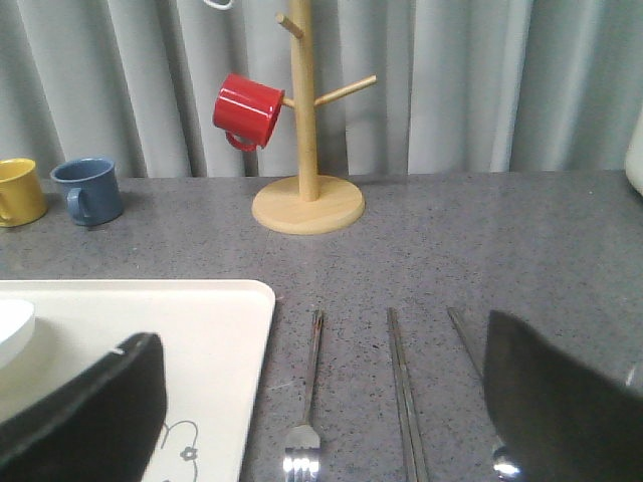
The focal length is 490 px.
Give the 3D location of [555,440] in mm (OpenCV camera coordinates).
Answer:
(42, 37, 88)

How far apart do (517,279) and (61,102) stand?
2.111 ft

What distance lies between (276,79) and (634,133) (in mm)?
473

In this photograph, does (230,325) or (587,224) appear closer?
(230,325)

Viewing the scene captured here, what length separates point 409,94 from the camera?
2.245ft

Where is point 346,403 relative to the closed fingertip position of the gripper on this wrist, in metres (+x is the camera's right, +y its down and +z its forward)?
(0.019, 0.103, 0.269)

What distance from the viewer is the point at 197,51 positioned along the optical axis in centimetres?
66.1

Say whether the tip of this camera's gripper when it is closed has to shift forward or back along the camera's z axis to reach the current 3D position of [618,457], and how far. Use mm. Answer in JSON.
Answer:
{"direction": "back", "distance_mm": 47}

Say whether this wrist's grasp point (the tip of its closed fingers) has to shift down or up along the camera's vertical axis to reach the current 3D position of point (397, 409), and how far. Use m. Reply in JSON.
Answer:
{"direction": "down", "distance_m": 0.105}

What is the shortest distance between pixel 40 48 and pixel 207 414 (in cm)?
55.4

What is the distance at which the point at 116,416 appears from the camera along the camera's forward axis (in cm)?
9.2

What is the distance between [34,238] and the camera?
0.612 m

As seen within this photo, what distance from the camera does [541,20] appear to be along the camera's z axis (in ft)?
2.088

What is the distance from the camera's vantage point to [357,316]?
46.9cm

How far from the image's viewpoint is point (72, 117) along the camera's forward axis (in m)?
0.721

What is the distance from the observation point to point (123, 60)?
26.31 inches

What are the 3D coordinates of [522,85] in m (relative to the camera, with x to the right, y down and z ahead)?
(0.277, -0.195, 0.676)

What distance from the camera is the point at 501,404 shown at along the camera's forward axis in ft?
0.358

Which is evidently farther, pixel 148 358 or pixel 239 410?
pixel 239 410

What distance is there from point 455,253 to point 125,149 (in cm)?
51.7

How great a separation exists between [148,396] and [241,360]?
0.330 m

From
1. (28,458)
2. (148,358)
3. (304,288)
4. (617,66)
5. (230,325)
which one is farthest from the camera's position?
(617,66)

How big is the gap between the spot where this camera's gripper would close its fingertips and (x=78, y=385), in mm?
54

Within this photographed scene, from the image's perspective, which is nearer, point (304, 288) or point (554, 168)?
point (304, 288)

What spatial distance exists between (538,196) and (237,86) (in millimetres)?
410

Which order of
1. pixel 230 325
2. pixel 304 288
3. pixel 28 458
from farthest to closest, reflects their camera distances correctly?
pixel 304 288, pixel 230 325, pixel 28 458

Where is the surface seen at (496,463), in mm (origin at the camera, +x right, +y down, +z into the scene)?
(121, 159, 338)
